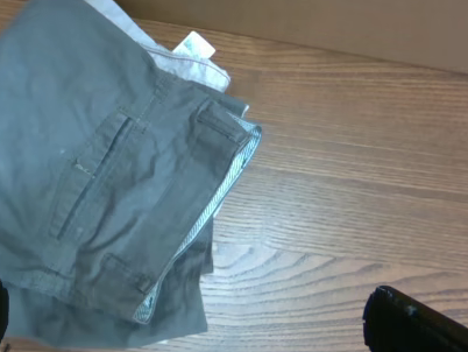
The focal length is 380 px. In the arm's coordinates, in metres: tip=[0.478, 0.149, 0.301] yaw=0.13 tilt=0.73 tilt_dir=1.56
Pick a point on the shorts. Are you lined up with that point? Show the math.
Shorts: at (72, 164)
Going straight down, the gripper lands at: (153, 277)
Gap right in the image ≈ -0.073 m
Gap up in the image ≈ 0.095 m
Image right, in the arm's axes = (cos(yaw), sin(yaw)) = (cos(0.13), sin(0.13)) = (0.992, 0.130)
Image up, in the arm's axes = (-sin(yaw), cos(yaw)) = (-0.130, 0.992)
Move = gap right × image right + gap up × image up = -0.073 × (0.992, 0.130) + 0.095 × (-0.130, 0.992) = (-0.085, 0.085) m
Target = tip + move = (0.478, 0.149) + (-0.085, 0.085) = (0.393, 0.234) m
Length of the move = √((-0.085)² + 0.085²) = 0.120 m
Lined up (within 0.02 m)? 0.120 ≥ 0.02, so no
